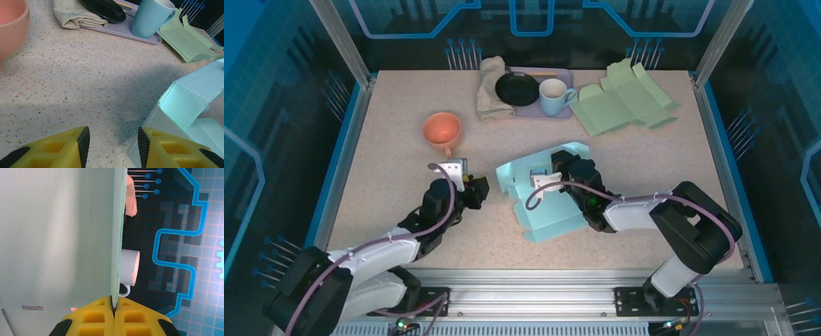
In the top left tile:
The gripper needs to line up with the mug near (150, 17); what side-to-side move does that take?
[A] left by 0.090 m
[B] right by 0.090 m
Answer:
B
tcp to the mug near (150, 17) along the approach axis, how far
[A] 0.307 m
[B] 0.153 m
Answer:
A
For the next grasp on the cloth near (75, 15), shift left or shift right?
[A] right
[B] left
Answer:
B
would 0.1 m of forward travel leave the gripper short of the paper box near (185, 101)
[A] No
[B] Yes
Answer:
A
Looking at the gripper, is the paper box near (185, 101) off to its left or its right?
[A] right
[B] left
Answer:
A
